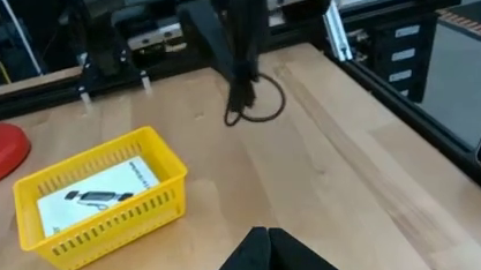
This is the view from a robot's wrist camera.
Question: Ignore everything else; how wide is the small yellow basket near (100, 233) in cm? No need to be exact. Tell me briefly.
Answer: Something like 15 centimeters.

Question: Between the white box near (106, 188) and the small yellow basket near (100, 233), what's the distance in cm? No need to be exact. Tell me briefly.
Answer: 6 centimeters or so.

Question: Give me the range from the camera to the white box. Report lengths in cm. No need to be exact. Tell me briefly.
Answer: Estimated at 38 centimeters.

